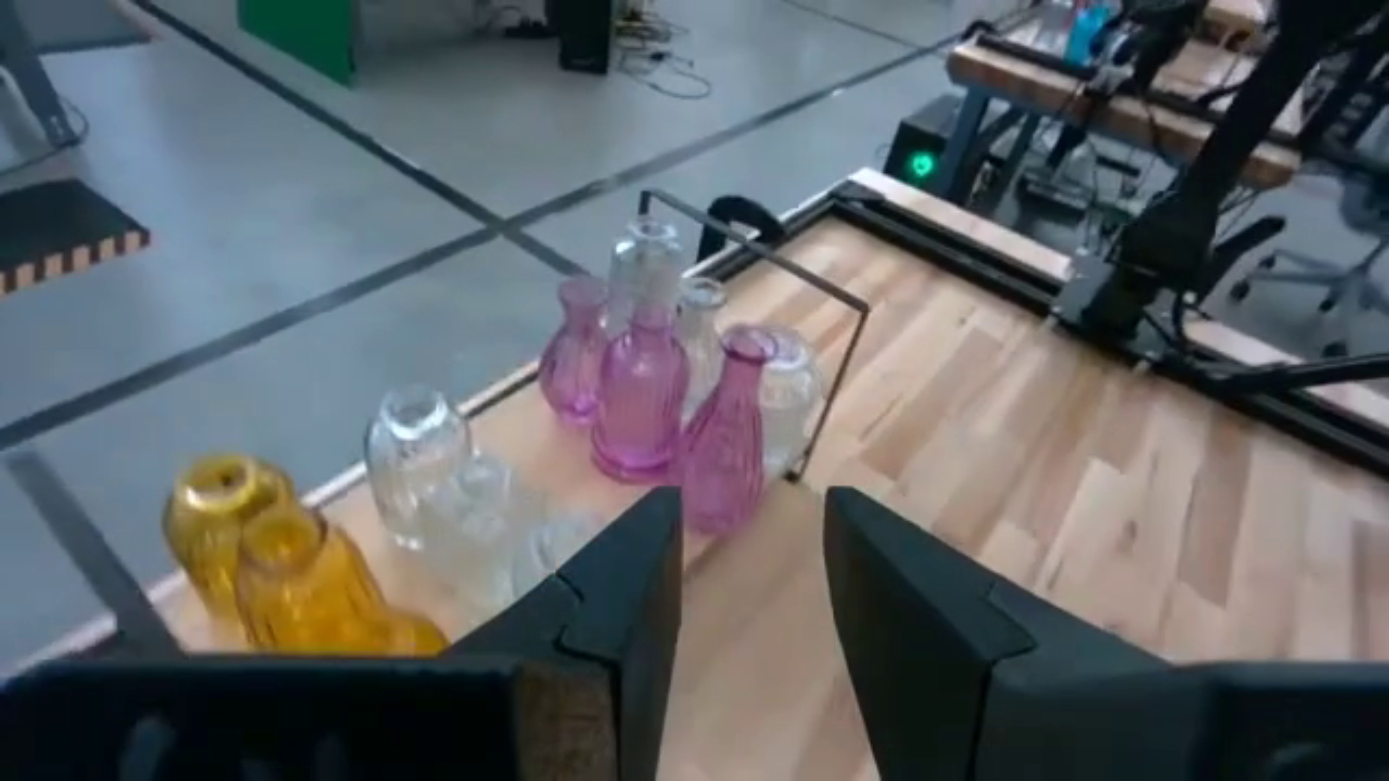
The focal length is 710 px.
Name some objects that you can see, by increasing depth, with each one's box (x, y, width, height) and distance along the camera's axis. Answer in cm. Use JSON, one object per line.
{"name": "amber glass vase", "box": [237, 505, 210, 152], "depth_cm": 30.7}
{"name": "amber glass vase", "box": [163, 453, 132, 170], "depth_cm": 33.3}
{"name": "clear glass vase", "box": [365, 386, 147, 219], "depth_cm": 40.3}
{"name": "pink glass vase", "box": [592, 306, 98, 178], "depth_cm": 45.4}
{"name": "pink glass vase", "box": [677, 325, 98, 209], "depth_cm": 45.5}
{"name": "clear glass vase", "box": [760, 325, 65, 154], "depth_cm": 47.5}
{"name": "clear glass vase", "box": [677, 278, 50, 143], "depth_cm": 49.0}
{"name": "pink glass vase", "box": [538, 276, 70, 149], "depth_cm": 49.7}
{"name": "clear glass vase", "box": [603, 217, 83, 121], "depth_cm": 50.2}

